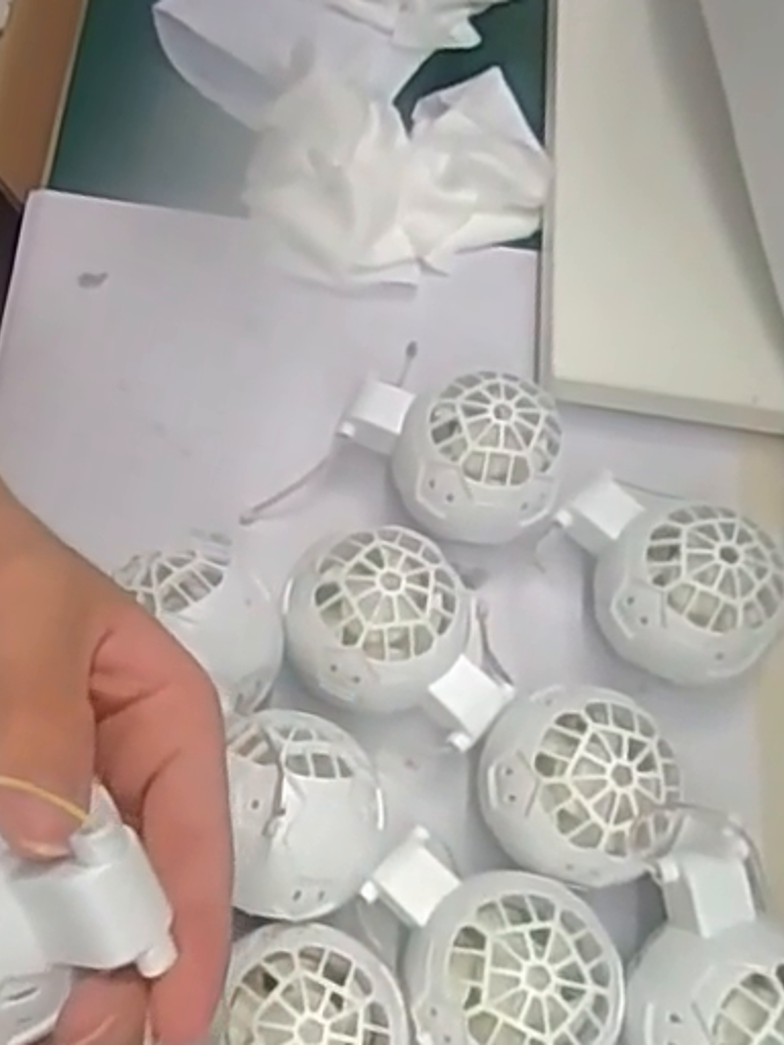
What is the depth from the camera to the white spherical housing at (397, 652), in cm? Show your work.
Opposite edges: (285, 638), (485, 639)
Real span parallel to the image plane ≈ 6.9 cm
Apparent span = √((485 - 285)² + (639 - 638)²) = 200 px
Focal length ≈ 1190 px
Distance = focal length · real span / apparent span = 1190 · 6.9 / 200 = 41.1 cm
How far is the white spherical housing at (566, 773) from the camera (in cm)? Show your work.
Opposite edges: (475, 786), (682, 786)
Real span parallel to the image plane ≈ 6.7 cm
Apparent span = 682 - 475 = 207 px
Distance = focal length · real span / apparent span = 1190 · 6.7 / 207 = 38.5 cm
